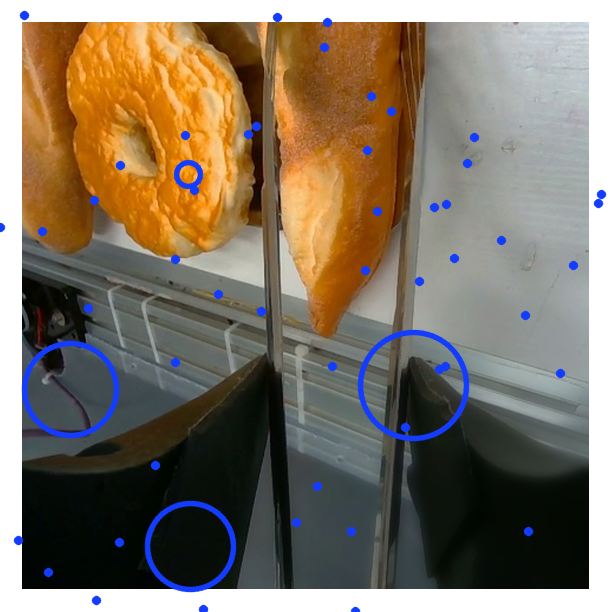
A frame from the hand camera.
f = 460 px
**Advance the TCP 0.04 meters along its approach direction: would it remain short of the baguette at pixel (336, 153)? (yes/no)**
Yes

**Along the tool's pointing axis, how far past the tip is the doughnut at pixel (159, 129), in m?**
About 0.155 meters

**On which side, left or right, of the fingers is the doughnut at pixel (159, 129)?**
Left

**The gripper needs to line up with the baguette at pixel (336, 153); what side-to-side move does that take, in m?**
0.004 meters to the left

